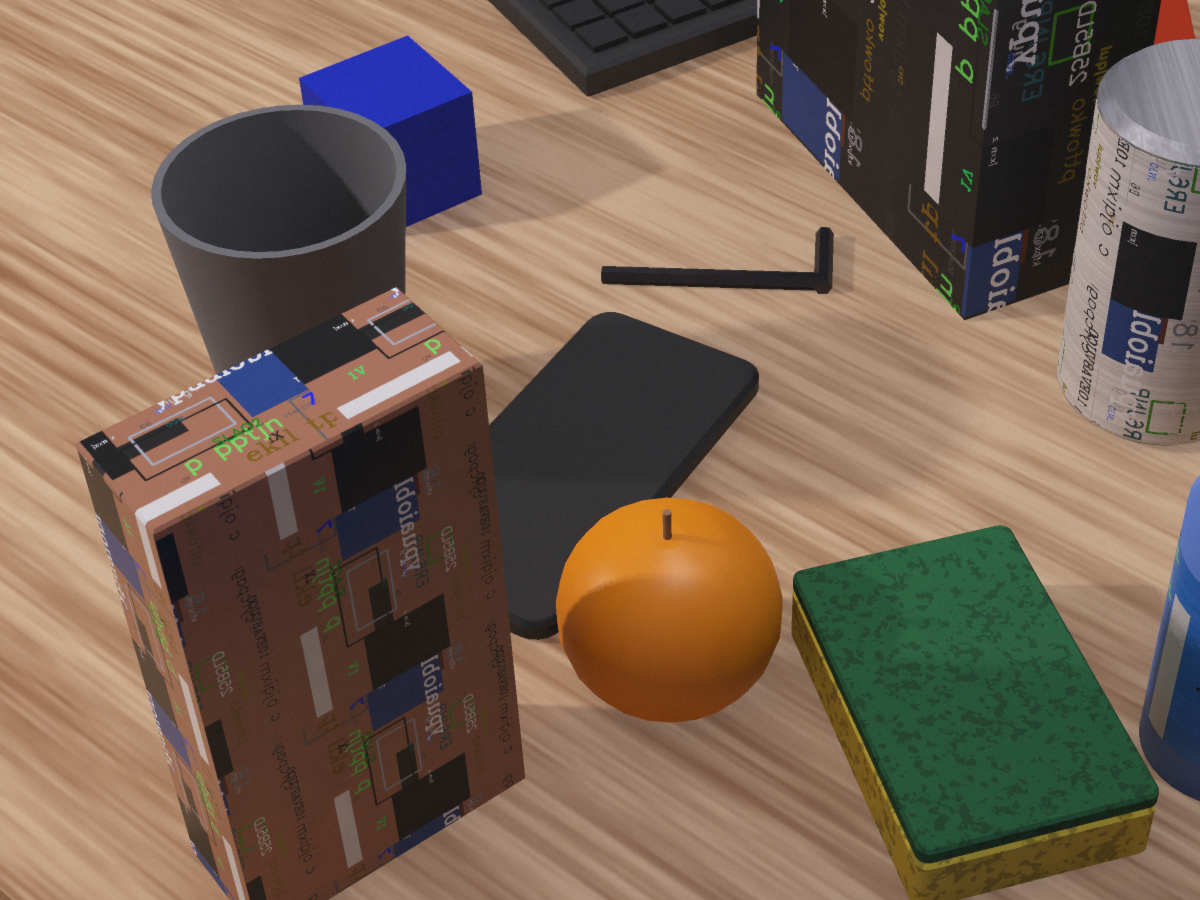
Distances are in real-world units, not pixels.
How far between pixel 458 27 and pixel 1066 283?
0.296 m

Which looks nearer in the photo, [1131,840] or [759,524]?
[1131,840]

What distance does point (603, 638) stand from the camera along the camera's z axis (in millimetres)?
607

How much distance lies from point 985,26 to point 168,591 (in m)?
0.341

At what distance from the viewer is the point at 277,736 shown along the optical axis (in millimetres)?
545

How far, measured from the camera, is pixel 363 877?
1.981ft

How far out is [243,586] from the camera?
1.660ft

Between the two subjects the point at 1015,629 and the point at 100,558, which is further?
the point at 100,558

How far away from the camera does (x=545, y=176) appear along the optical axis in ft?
2.754

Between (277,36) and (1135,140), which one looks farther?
(277,36)

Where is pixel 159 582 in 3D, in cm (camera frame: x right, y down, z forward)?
(-10.2, 3.1, 49.4)

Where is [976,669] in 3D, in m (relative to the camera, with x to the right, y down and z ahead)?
(0.108, 0.063, 0.615)

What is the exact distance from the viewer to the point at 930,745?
59.6 cm

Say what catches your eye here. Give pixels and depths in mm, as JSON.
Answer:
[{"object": "box", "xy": [318, 598], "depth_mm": 525}, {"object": "sponge", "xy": [969, 716], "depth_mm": 603}]

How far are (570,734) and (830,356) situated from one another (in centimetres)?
18.9

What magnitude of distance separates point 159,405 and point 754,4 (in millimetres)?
459

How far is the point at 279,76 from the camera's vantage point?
89.7cm

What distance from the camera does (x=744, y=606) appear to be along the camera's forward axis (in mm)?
606
